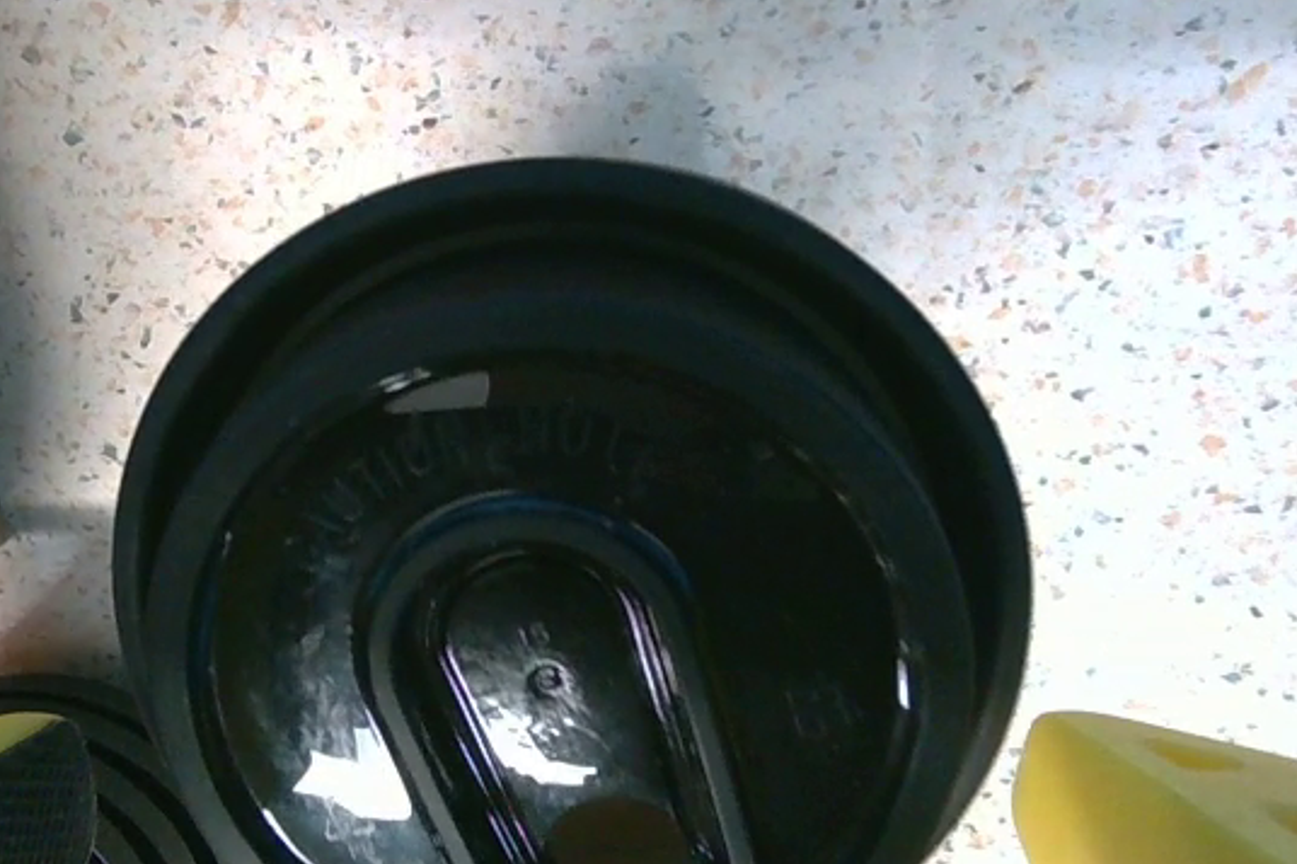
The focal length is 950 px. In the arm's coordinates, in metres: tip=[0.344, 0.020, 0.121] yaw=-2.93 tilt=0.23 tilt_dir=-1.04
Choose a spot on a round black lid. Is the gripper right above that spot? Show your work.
Round black lid: at (565, 594)
Going straight down, the gripper lands at: (545, 760)
Offset right in the image ≈ 0.002 m
Offset up in the image ≈ 0.021 m
Image right, in the arm's axes = (cos(yaw), sin(yaw)) = (cos(-2.93), sin(-2.93)) = (-0.978, -0.210)
Image up, in the arm's axes = (-sin(yaw), cos(yaw)) = (0.210, -0.978)
Move = offset right × image right + offset up × image up = 0.002 × (-0.978, -0.210) + 0.021 × (0.210, -0.978) = (0.002, -0.021) m
Target = tip + move = (0.344, 0.020) + (0.002, -0.021) = (0.346, -0.001) m
Length of the move = √(0.002² + (-0.021)²) = 0.021 m
Lined up (within 0.02 m)? 0.021 ≥ 0.02, so no
